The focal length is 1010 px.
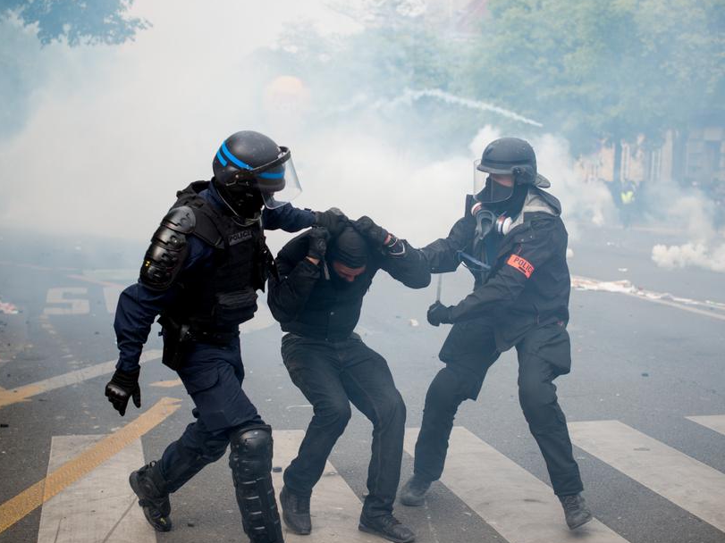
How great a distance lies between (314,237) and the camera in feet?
15.4

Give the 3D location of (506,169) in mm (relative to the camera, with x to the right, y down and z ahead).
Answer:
(748, -532, 5262)

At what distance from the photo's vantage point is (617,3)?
28.6m

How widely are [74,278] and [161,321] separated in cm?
1110

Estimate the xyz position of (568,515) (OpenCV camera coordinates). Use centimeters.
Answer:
(97, 115, 477)

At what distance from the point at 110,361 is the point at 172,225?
5019 millimetres

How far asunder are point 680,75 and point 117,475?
25.1 meters

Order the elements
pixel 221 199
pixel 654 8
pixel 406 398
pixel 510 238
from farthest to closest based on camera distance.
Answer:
1. pixel 654 8
2. pixel 406 398
3. pixel 510 238
4. pixel 221 199

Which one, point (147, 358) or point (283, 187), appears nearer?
point (283, 187)

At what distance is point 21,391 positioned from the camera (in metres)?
7.47

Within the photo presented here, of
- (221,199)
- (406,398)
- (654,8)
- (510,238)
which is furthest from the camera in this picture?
(654,8)

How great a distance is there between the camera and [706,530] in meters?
4.81

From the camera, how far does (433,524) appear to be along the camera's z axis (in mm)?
4874

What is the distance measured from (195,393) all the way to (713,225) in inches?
1064

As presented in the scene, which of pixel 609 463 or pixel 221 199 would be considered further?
pixel 609 463

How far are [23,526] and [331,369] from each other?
1.60 m

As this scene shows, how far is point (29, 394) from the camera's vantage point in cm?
738

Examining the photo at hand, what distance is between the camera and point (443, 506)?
16.8ft

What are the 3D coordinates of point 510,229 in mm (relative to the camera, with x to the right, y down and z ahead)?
(761, -218, 5190)

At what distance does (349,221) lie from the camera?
4802mm

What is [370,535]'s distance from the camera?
4.68 m

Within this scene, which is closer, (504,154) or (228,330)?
(228,330)

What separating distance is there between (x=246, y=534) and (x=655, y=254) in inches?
635
